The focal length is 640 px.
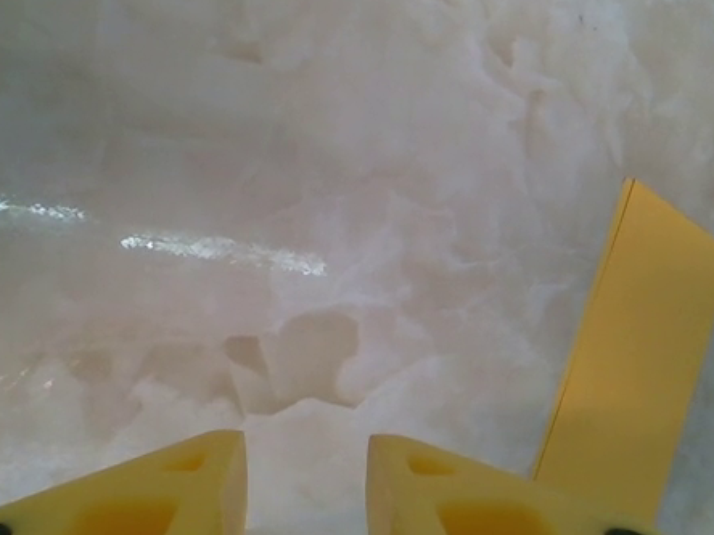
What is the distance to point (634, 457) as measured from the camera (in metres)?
0.278

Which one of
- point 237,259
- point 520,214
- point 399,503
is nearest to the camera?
point 399,503

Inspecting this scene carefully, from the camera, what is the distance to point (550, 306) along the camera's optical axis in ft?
0.738

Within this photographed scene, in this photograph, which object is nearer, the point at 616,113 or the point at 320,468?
the point at 320,468

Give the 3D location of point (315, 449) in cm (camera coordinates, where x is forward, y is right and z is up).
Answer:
(17.3, -1.1, -4.9)

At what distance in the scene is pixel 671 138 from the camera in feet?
0.837

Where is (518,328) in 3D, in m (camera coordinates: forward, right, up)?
(0.216, 0.053, -0.020)

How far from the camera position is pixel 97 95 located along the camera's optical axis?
0.122 meters

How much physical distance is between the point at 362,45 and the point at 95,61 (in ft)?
0.223

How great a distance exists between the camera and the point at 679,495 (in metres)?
0.309

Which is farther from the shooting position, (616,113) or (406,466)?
(616,113)

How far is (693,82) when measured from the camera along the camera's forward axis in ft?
0.851

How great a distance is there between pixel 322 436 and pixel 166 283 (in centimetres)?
6.4

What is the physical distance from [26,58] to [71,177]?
0.079 feet

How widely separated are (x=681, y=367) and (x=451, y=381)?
14.4cm

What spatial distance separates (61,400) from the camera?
0.129 m

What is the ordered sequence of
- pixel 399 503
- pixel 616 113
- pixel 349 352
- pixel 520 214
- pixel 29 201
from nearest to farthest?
pixel 399 503
pixel 29 201
pixel 349 352
pixel 520 214
pixel 616 113

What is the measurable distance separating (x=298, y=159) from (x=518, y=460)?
0.139 metres

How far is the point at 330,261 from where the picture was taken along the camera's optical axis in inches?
6.49

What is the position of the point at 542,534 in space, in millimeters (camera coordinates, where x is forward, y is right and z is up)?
(70, 20, -28)

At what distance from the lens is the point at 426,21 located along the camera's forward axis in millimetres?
171

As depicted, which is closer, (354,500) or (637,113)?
(354,500)

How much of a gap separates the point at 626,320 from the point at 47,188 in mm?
218
